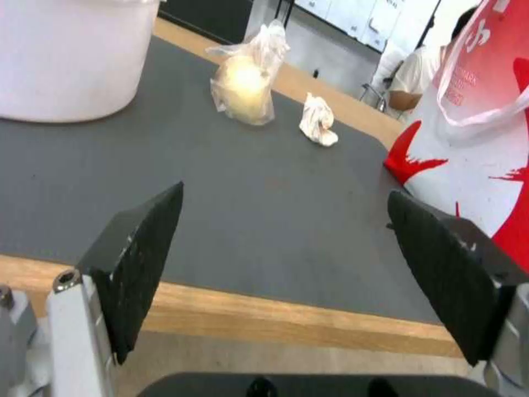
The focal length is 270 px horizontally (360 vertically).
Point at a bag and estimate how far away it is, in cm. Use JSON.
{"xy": [243, 80], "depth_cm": 34.7}
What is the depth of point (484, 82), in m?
0.33
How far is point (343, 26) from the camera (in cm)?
301.4
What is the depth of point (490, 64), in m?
0.33
